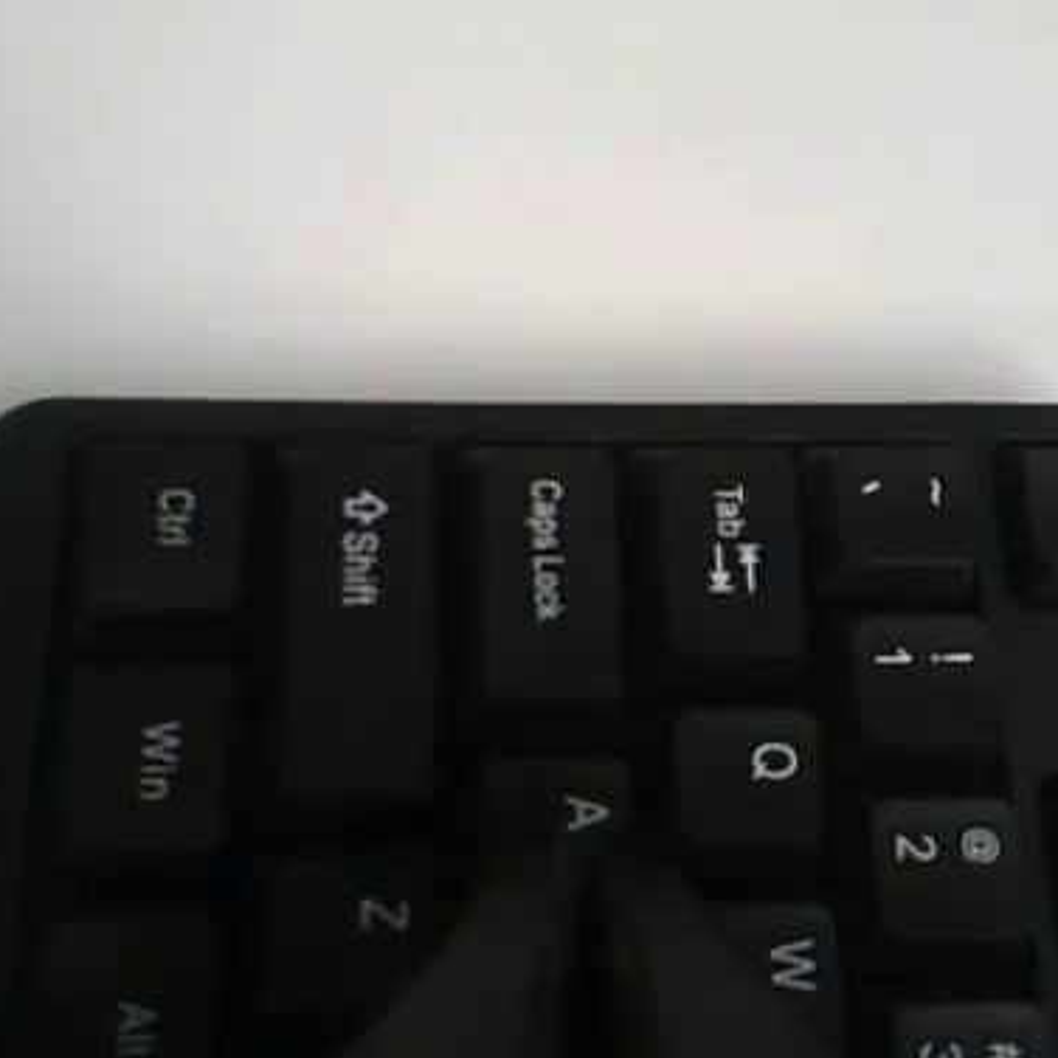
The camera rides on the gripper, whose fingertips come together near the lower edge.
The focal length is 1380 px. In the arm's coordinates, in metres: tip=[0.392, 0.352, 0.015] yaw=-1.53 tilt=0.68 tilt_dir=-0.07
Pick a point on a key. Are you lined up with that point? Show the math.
Key: at (575, 803)
Where the gripper would land if lowered straight down: (552, 1018)
Offset right in the image ≈ 0.000 m
Offset up in the image ≈ 0.019 m
Image right, in the arm's axes = (cos(yaw), sin(yaw)) = (cos(-1.53), sin(-1.53)) = (0.041, -0.999)
Image up, in the arm's axes = (-sin(yaw), cos(yaw)) = (0.999, 0.041)
Move = offset right × image right + offset up × image up = 0.000 × (0.041, -0.999) + 0.019 × (0.999, 0.041) = (0.019, 0.001) m
New position = tip + move = (0.392, 0.352) + (0.019, 0.001) = (0.411, 0.353) m
Distance to move = √(0.019² + 0.001²) = 0.019 m
Lined up (within 0.02 m)? 0.019 < 0.02, so yes
